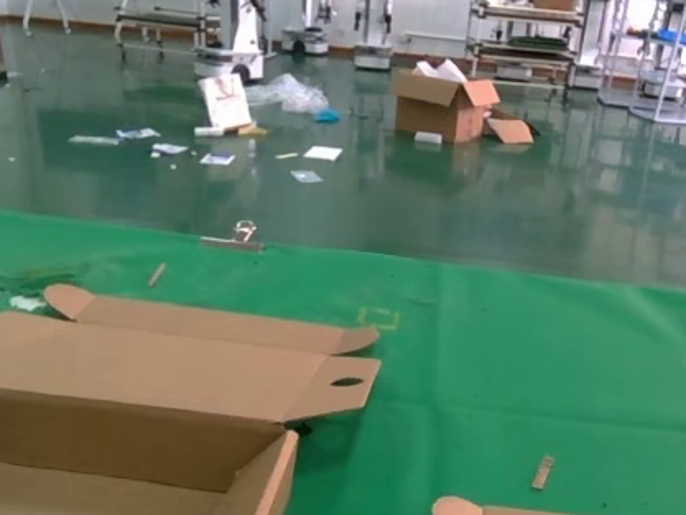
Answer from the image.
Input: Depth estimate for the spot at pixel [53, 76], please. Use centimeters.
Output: About 516.3 cm from the camera.
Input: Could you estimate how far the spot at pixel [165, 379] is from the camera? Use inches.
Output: Its depth is about 17.9 in.
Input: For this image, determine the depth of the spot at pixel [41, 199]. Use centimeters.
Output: It's 307.8 cm away.
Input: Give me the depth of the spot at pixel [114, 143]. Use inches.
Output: I'd estimate 152.2 in.
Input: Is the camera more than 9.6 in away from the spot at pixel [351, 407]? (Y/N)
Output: Y
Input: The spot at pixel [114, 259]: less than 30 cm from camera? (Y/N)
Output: N
